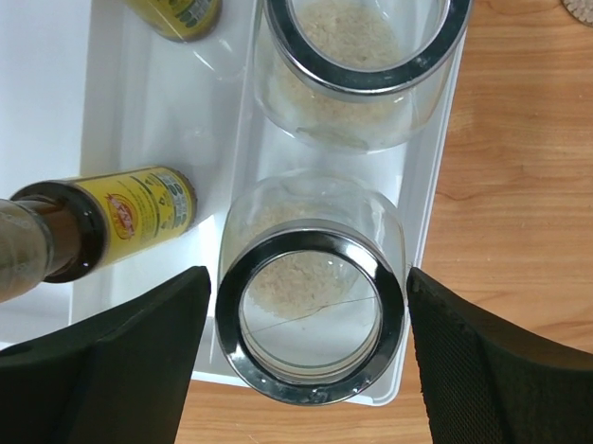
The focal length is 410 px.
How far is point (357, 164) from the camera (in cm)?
23.9
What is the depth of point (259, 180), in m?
0.239
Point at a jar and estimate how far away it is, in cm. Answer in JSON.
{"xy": [361, 75], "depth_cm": 13.6}
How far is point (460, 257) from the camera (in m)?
0.254
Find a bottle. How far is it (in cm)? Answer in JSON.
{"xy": [1, 245], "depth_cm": 10.2}
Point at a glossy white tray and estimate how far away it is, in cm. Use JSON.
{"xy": [68, 97], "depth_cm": 23.6}
